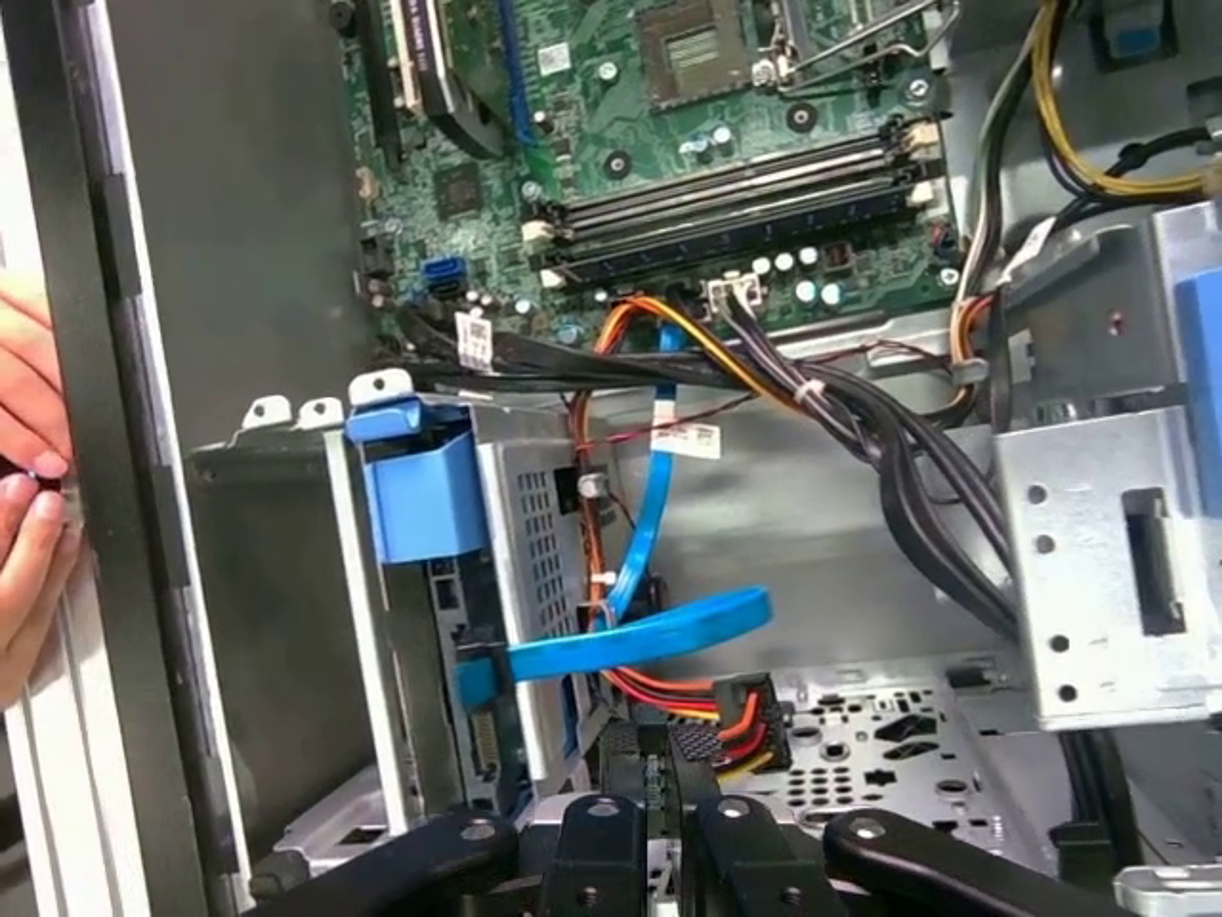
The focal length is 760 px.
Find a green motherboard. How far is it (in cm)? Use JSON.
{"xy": [600, 151], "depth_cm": 31.7}
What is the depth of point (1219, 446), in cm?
13.5
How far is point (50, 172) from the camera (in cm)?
19.2
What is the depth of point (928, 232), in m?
0.286
